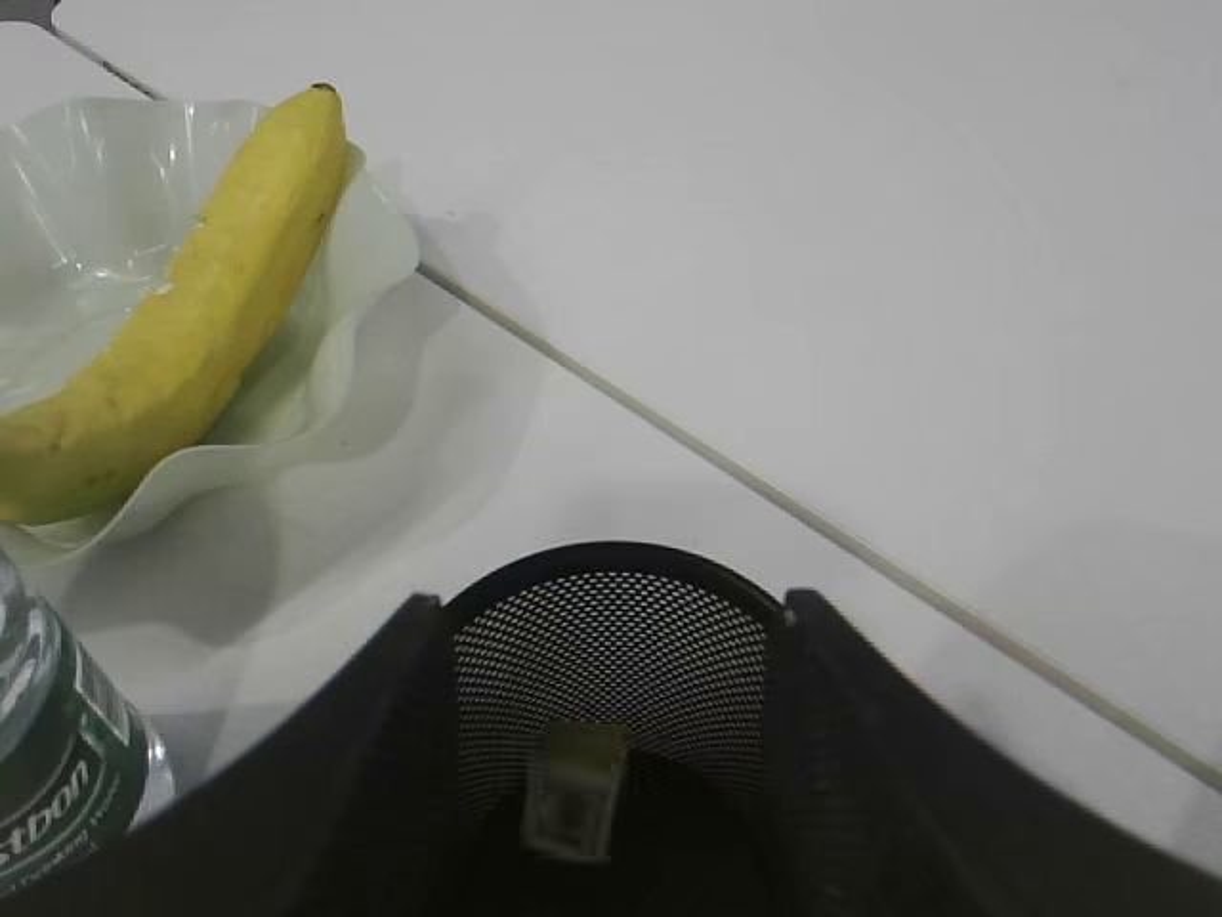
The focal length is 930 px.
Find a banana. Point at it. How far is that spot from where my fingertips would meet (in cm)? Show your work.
Where the fingertips would meet: pixel (605, 619), depth ≈ 12.1 cm
Banana: pixel (79, 449), depth ≈ 27.9 cm
Ahead = object depth − fingertip depth = 27.9 − 12.1 = 15.8 cm
Right of the fingertips ≈ -15.7 cm
Down from the fingertips ≈ -1.7 cm
Total distance = √(ahead² + right² + down²) = √(15.8² + (-15.7)² + (-1.7)²) = 22.3 cm
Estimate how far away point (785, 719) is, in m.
0.11
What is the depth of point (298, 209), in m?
0.34
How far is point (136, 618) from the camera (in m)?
0.29
